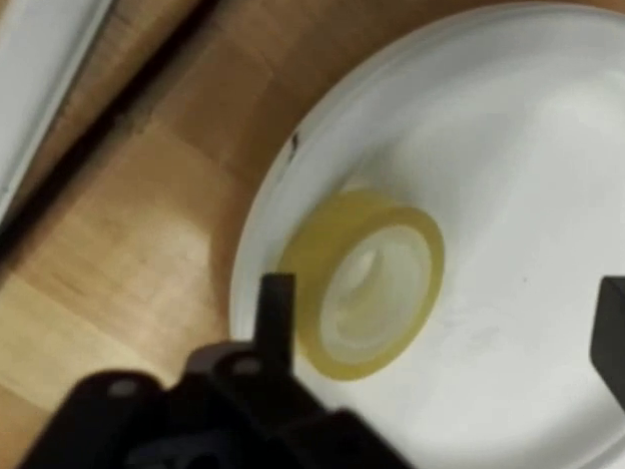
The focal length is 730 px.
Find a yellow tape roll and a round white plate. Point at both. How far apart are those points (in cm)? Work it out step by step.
Yellow tape roll: pixel (362, 258), depth ≈ 18.8 cm
Round white plate: pixel (536, 119), depth ≈ 19.1 cm
Offset across the image ≈ 5.8 cm
Depth offset = 19.1 - 18.8 = 0.3 cm
Straight-line distance = √(offset across the image² + depth offset²) = √(5.8² + 0.3²) = 5.8 cm
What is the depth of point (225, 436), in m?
0.112
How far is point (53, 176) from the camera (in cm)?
18.3
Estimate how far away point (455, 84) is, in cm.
17.3
